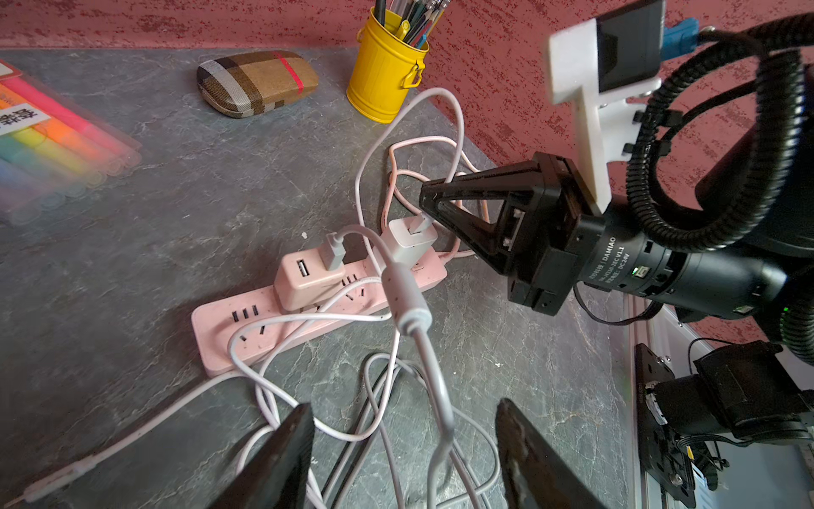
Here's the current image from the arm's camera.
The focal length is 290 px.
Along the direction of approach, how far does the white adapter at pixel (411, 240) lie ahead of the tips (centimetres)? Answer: 14.9 cm along the approach axis.
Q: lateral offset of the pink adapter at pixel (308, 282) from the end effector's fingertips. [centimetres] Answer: 6.2 cm left, more or less.
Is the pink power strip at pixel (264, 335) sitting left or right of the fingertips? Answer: Going by the photo, left.
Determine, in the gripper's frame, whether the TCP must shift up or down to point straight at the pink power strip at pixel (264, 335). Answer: The gripper should go down.
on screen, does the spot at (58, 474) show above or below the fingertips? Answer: In the photo, the spot at (58, 474) is below the fingertips.
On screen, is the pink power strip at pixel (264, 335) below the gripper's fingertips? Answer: No.
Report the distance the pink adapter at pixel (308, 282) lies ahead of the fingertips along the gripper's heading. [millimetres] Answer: About 96 mm, forward only.
